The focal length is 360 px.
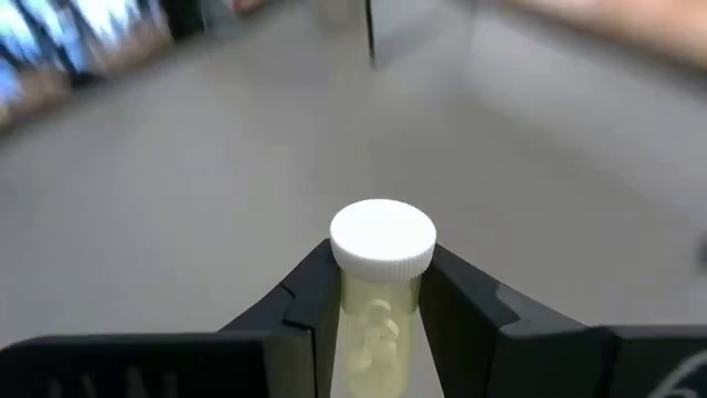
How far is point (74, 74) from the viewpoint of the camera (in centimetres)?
55.7

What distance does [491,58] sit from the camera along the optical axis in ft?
1.422

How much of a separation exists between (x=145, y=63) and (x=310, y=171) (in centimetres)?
38.0

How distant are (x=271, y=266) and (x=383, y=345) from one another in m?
0.238

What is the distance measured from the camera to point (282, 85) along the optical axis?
468 mm

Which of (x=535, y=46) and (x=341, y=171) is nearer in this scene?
(x=341, y=171)

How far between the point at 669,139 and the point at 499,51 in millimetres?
201

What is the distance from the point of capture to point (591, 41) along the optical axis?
16.62 inches

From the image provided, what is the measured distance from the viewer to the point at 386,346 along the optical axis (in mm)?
99

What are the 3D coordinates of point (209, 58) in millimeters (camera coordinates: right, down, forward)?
(-211, -209, 536)

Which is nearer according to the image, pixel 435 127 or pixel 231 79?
pixel 435 127

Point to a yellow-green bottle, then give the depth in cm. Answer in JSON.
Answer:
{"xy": [378, 290], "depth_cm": 8.7}

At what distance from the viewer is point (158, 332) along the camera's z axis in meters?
0.305

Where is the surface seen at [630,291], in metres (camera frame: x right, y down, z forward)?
(0.206, 0.069, 0.262)

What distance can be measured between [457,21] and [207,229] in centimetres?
41.7

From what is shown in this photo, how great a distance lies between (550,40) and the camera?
0.435 meters

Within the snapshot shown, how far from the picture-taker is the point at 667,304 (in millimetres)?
253

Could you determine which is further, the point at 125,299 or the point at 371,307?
the point at 125,299
